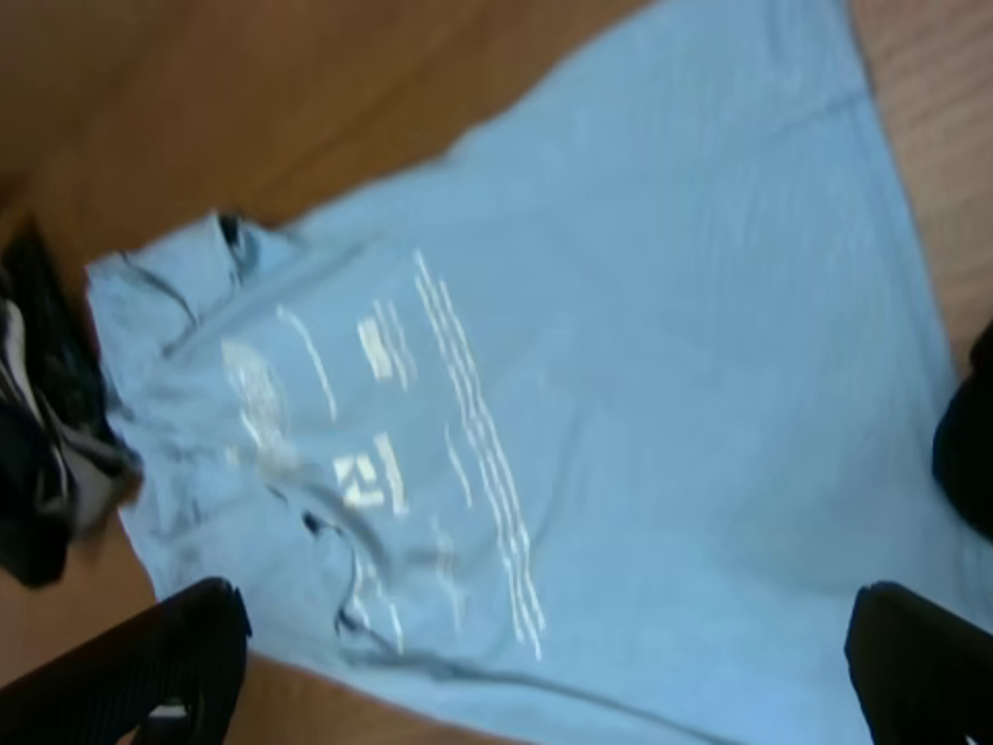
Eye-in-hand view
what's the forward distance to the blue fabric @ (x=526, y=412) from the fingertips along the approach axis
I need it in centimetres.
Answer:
28.1
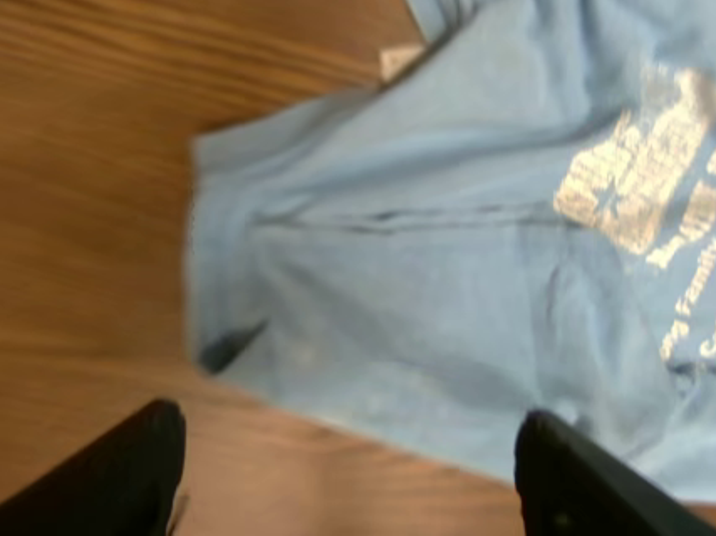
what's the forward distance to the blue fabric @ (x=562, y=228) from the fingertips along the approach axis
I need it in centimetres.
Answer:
16.0
